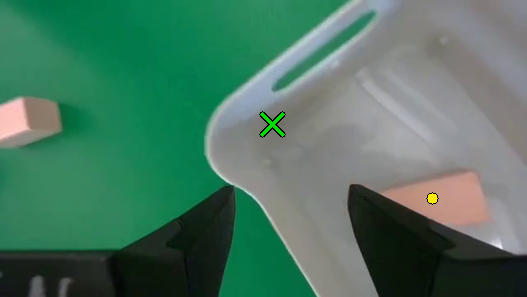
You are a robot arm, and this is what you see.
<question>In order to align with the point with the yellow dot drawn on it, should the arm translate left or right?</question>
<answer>right</answer>
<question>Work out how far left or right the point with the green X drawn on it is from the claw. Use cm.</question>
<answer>0.5 cm left</answer>
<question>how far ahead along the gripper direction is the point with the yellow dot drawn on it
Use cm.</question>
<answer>3.0 cm</answer>
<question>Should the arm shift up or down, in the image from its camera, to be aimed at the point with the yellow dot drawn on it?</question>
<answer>down</answer>
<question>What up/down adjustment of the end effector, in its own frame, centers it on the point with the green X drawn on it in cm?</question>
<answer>0.9 cm up</answer>
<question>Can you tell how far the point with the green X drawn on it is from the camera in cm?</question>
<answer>18.1 cm</answer>
